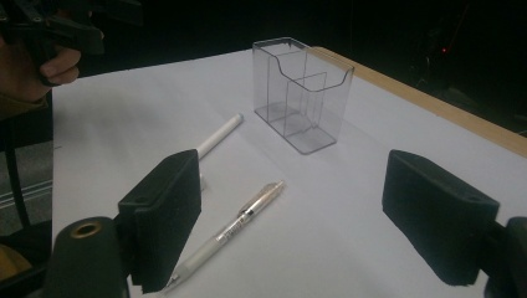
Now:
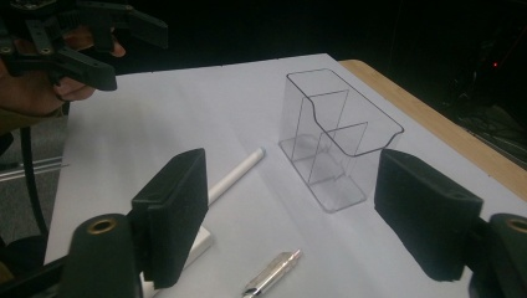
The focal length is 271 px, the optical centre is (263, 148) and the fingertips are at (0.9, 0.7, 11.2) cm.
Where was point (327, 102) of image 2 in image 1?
[291, 59]
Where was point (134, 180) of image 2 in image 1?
[128, 157]
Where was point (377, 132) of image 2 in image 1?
[335, 76]
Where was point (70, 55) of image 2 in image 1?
[60, 21]
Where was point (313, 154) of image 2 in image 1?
[285, 114]
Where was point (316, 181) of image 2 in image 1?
[290, 134]
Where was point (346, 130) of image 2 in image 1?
[310, 78]
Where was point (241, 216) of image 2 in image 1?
[228, 165]
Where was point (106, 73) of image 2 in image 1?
[94, 35]
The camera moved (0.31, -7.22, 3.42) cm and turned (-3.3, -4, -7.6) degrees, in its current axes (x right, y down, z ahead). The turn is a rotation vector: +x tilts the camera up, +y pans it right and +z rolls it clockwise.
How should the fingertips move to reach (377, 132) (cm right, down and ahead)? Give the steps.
Match in image 1: (335, 76)
Lens distortion: small
With the camera's turn undone = (335, 76) rotated by (3.3, 4, 7.6) degrees = (367, 69)
Disparity in y = 69 − 132 = -63 px
Pixels from centre = 69 − 148 = -79 px
Depth = (focal length × move down − pixels from centre × move ahead) / disparity = (271 × (-7.22) − (-79) × 3.42) / (-63) = (-1956.62 − (-270.18)) / (-63) = -1686.44 / (-63) = 26.8 cm
Right of the camera = (x − centre x) × depth / focal length = (377 − 263) × 26.8 / 271 = 11.3 cm
Down from the camera = (y − centre y) × depth / focal length = (132 − 148) × 26.8 / 271 = -1.6 cm
From the fingertips = (right, down, depth) − fingertips = (11.3, -1.6, 26.8) − (0.9, 0.7, 11.2) = (10.4, -2.3, 15.6) cm
Between the fingers? no
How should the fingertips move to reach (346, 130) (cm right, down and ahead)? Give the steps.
Match in image 1: (310, 78)
Lens distortion: small
With the camera's turn undone = (310, 78) rotated by (3.3, 4, 7.6) degrees = (341, 68)
Disparity in y = 68 − 130 = -62 px
Pixels from centre = 68 − 148 = -80 px
Depth = (focal length × move down − pixels from centre × move ahead) / disparity = (271 × (-7.22) − (-80) × 3.42) / (-62) = (-1956.62 − (-273.6)) / (-62) = -1683.02 / (-62) = 27.1 cm
Right of the camera = (x − centre x) × depth / focal length = (346 − 263) × 27.1 / 271 = 8.3 cm
Down from the camera = (y − centre y) × depth / focal length = (130 − 148) × 27.1 / 271 = -1.8 cm
From the fingertips = (right, down, depth) − fingertips = (8.3, -1.8, 27.1) − (0.9, 0.7, 11.2) = (7.4, -2.5, 15.9) cm
Between the fingers? no
